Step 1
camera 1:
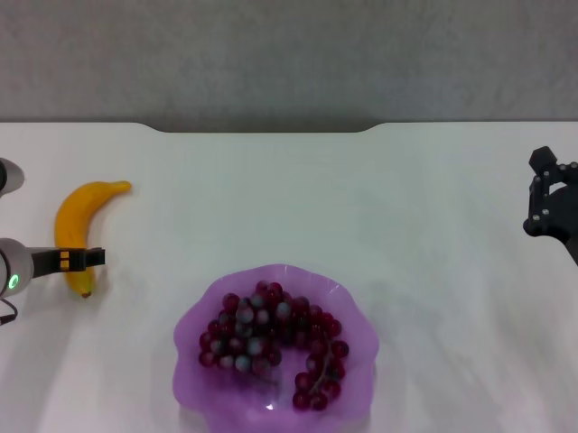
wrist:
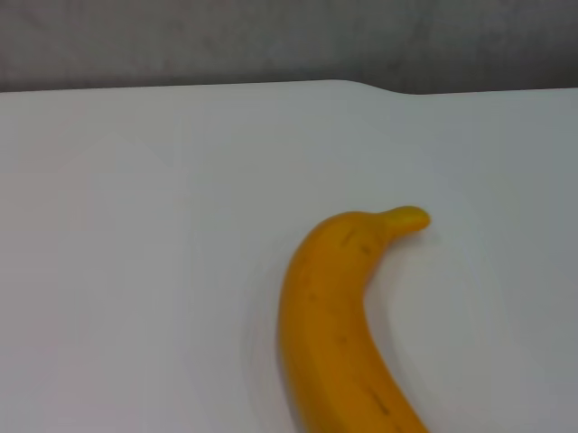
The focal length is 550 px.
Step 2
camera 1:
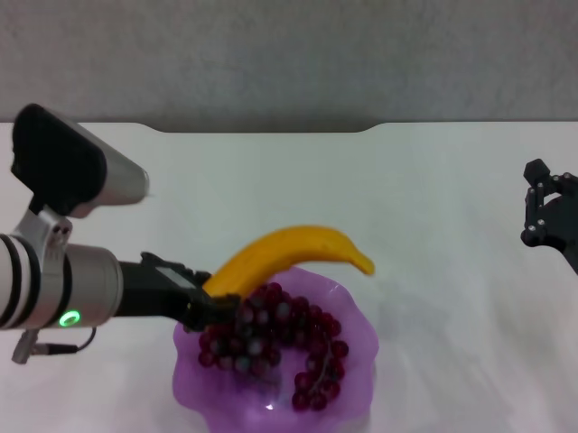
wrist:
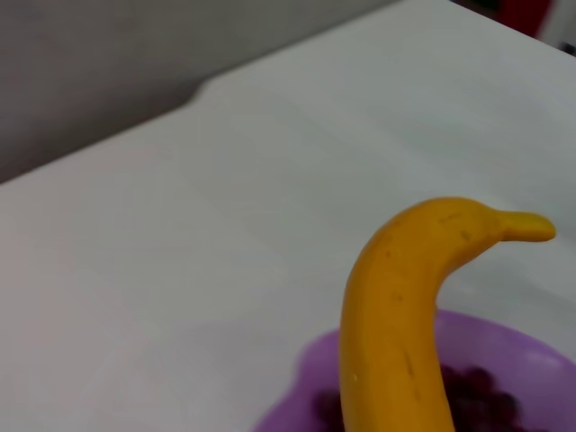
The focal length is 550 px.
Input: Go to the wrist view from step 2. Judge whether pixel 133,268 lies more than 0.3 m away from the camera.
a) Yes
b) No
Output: a
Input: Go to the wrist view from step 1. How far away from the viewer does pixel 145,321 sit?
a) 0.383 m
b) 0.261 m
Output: b
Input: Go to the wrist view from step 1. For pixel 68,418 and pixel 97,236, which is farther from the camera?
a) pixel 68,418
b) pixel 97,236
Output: b
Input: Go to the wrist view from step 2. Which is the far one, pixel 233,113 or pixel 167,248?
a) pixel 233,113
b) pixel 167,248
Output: a
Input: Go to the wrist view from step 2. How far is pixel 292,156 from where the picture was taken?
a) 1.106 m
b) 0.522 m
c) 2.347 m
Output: b
